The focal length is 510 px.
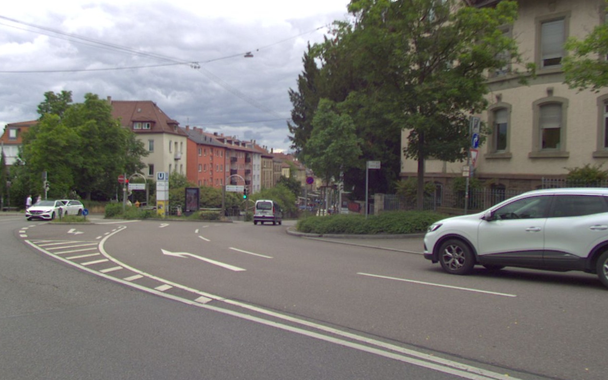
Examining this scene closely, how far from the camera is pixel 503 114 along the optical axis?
25.9m

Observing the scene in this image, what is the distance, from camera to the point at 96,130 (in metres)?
52.4

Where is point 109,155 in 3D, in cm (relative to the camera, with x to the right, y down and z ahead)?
(-2157, -377, 5427)

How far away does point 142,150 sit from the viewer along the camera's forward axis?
204 ft

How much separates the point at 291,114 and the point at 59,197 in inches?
1058

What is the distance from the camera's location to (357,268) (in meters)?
11.5

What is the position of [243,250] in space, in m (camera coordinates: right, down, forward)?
(-1.88, 1.81, 15.71)

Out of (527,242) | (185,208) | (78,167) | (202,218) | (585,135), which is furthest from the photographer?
(78,167)

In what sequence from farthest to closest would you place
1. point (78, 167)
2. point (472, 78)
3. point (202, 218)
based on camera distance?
point (78, 167)
point (202, 218)
point (472, 78)

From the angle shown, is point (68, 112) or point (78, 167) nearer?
point (78, 167)

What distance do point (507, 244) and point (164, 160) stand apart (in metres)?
71.1

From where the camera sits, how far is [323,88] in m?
31.4

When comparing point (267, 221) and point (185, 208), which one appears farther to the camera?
point (185, 208)

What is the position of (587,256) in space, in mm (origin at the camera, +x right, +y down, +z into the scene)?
(4453, 1019, 8766)

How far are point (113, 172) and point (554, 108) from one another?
44922 mm

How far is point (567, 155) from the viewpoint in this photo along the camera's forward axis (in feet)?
76.7

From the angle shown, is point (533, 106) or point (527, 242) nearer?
point (527, 242)

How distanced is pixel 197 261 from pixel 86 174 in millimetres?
46834

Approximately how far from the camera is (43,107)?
2548 inches

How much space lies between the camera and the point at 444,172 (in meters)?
28.4

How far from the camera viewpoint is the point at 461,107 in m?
22.5

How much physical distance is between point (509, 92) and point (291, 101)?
14330 mm

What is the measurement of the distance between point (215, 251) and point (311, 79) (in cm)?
2140
